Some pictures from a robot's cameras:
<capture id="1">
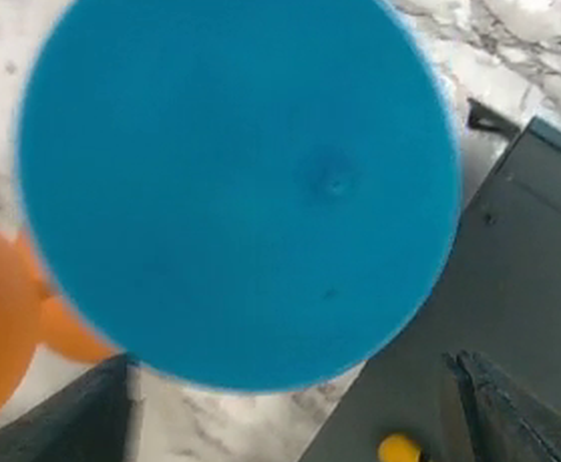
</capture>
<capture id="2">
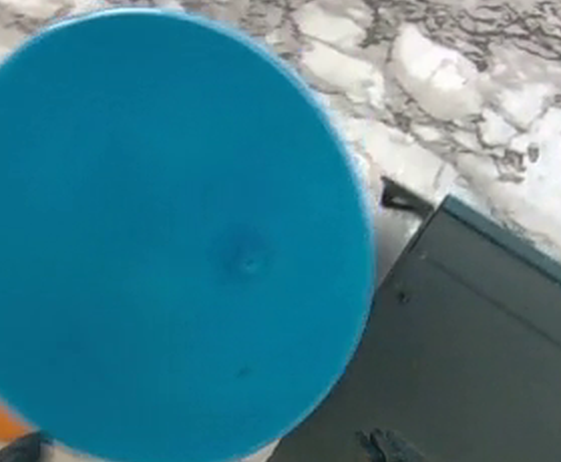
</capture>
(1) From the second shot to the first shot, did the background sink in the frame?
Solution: No.
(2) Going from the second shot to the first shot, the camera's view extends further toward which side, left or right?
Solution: Left.
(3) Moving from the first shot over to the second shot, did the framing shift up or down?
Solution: Up.
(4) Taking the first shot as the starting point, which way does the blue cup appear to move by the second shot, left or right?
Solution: Left.
